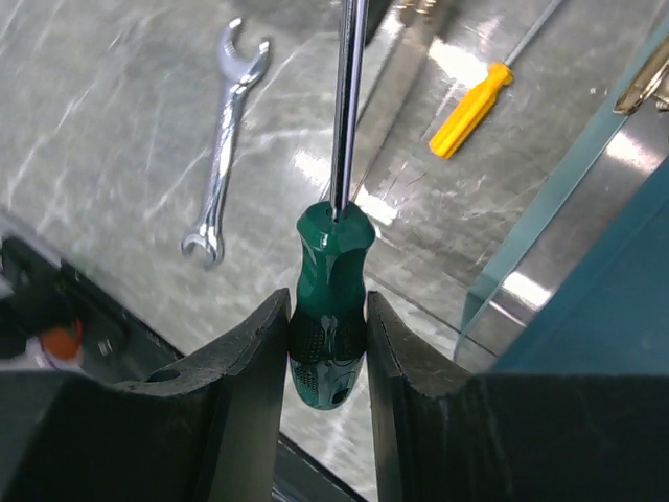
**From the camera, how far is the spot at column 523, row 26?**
26.3 centimeters

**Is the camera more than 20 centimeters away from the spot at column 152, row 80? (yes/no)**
Yes

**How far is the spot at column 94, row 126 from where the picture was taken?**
41.0 centimeters

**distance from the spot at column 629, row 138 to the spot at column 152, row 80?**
38.3 centimeters

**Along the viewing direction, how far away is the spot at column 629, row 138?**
25.8 centimeters

